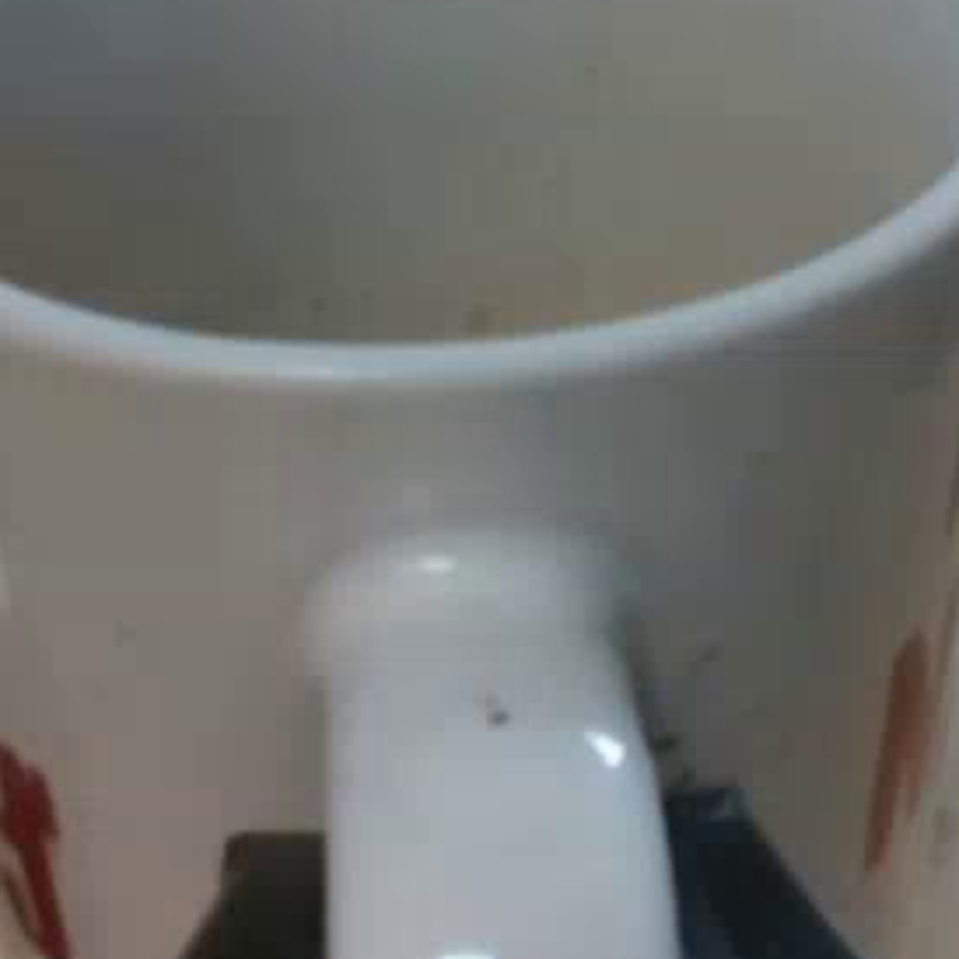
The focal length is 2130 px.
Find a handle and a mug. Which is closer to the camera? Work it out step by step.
Handle: at (502, 922), depth: about 9.3 cm
Mug: at (411, 215), depth: about 18.6 cm
Depths: 9.3 < 18.6
Closer: handle
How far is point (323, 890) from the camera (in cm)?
9.7
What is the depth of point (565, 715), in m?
0.106
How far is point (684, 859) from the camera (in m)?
0.103
